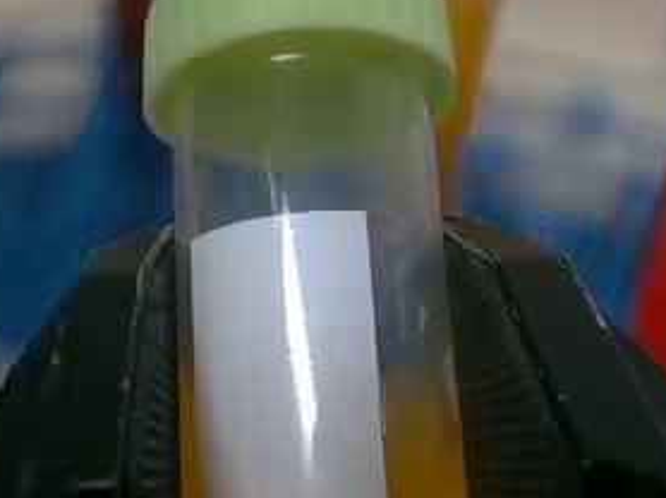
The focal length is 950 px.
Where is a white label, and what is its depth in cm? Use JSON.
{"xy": [288, 379], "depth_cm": 8.4}
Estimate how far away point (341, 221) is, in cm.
8.6
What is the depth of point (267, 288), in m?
0.09
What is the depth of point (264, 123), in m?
0.09
